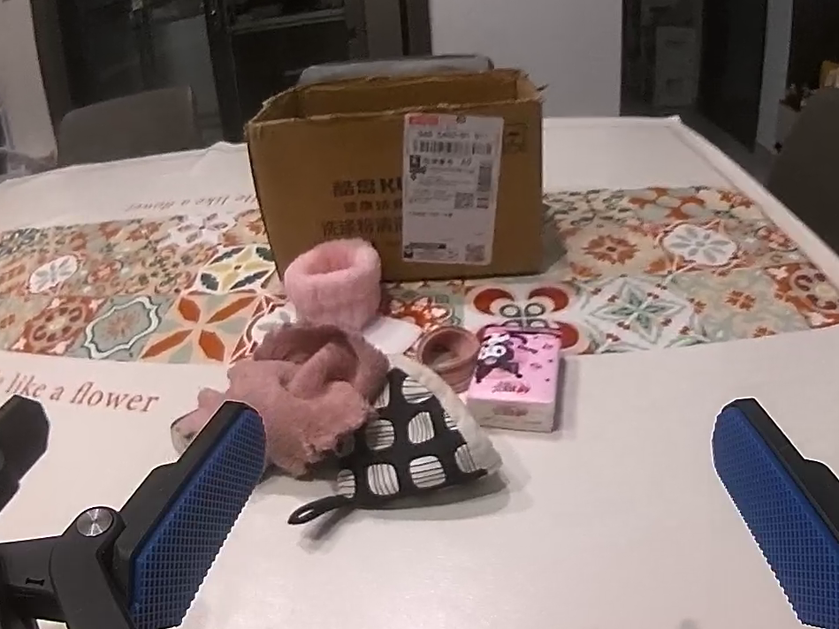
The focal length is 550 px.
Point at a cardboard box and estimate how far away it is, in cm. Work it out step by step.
Location: (345, 160)
Edges: (255, 185), (541, 170)
Span in pixels = sqrt((541 - 255)^2 + (185 - 170)^2) = 286 px
Physical span ≈ 22.6 cm
Depth = focal length * physical span / span in pixels = 550 * 22.6 / 286 = 43.5 cm
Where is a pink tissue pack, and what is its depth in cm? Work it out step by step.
Location: (516, 367)
Edges: (473, 374), (557, 382)
Span in pixels = sqrt((557 - 473)^2 + (382 - 374)^2) = 84 px
Physical span ≈ 5.0 cm
Depth = focal length * physical span / span in pixels = 550 * 5.0 / 84 = 32.7 cm
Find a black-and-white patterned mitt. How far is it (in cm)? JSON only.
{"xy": [418, 443], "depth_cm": 25.9}
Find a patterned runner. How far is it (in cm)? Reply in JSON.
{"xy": [654, 268], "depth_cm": 46.3}
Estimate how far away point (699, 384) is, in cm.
33.3
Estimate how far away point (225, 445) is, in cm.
8.8
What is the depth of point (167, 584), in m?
0.061
